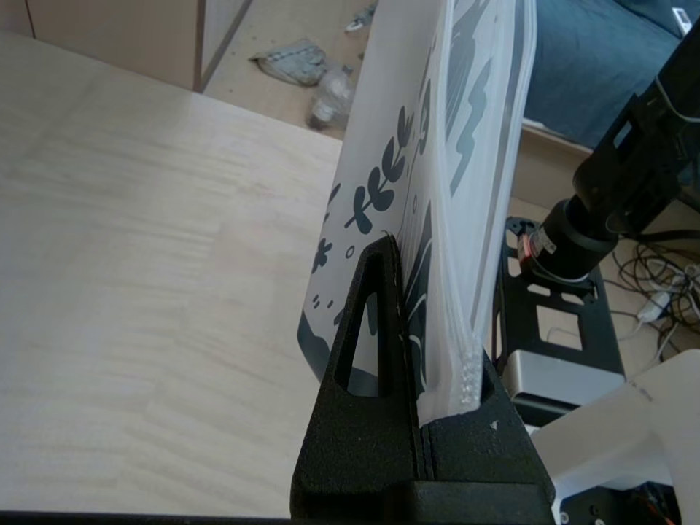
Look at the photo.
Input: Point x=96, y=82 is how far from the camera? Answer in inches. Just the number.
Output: 14.7
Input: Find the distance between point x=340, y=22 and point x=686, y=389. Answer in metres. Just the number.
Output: 2.081
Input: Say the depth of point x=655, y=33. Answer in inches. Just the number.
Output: 47.7
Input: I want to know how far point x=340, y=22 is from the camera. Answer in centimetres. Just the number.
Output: 202.8
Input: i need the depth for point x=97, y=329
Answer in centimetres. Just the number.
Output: 26.2
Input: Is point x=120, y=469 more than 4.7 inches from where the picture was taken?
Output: Yep
